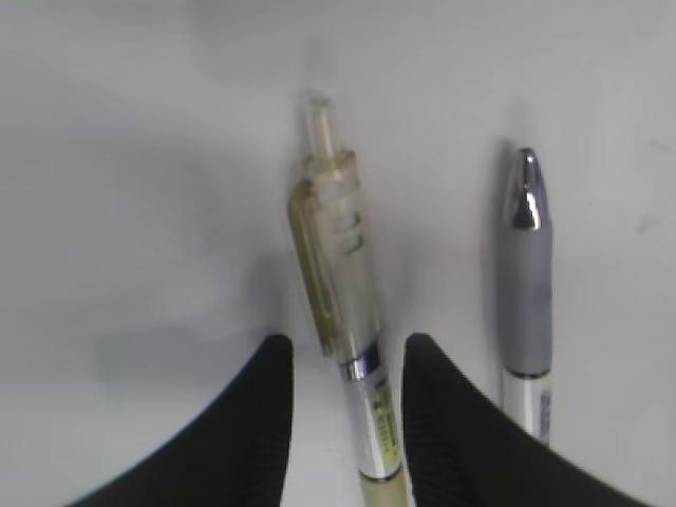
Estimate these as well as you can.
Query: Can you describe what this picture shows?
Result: Two dark gripper fingers reach in from the bottom edge over a pale surface where two pens lie roughly side by side.
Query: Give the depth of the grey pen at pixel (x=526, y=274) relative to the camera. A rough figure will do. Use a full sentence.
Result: The camera sees the grey pen at pixel (x=526, y=274) at a depth of 11 cm.
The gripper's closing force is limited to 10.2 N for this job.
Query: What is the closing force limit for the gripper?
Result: The closing force limit is 10.2 N.
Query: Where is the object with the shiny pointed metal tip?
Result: It is on the pale surface, to the right of the clear object with a clip.
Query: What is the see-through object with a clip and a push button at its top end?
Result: It is a clear, click-style pen.
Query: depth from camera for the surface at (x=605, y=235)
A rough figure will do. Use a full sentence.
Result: From where the picture was taken, the surface at (x=605, y=235) is about 12 cm away.
